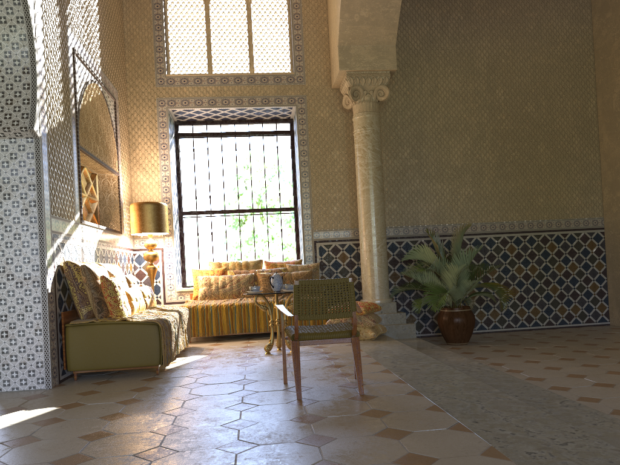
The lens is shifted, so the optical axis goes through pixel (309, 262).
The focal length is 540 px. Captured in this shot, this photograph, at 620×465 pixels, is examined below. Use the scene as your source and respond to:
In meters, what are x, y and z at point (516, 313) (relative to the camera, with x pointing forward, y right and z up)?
(12.42, 4.78, -1.18)

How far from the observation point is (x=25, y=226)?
21.6ft

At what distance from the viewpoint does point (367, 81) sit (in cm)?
1112

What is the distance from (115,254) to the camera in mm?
10015

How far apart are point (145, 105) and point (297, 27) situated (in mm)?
3808

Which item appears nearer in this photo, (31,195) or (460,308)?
(31,195)

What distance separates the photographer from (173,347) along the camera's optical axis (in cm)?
780

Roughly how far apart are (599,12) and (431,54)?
4071 millimetres

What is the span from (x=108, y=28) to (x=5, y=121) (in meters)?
4.77

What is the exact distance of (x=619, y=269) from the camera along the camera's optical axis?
1222 cm

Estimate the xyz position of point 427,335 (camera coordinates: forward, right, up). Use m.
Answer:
(12.19, 2.68, -1.65)

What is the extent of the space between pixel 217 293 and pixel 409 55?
6938 millimetres

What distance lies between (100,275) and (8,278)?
1.17 meters

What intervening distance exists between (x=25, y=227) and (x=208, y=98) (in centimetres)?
623

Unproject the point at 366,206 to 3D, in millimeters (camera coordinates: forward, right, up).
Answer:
(11215, 1172, 1165)

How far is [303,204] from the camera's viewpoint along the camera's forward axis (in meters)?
12.0

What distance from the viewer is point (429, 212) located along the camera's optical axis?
1226 centimetres

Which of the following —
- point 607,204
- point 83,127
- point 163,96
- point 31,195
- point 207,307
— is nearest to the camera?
point 31,195

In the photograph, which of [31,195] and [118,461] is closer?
[118,461]

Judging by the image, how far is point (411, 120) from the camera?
12252 mm

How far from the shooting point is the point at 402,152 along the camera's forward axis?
12.2 m

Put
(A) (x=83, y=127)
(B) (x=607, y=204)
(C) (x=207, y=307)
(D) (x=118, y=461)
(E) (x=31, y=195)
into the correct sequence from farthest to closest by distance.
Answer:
1. (B) (x=607, y=204)
2. (C) (x=207, y=307)
3. (A) (x=83, y=127)
4. (E) (x=31, y=195)
5. (D) (x=118, y=461)

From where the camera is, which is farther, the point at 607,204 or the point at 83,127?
the point at 607,204
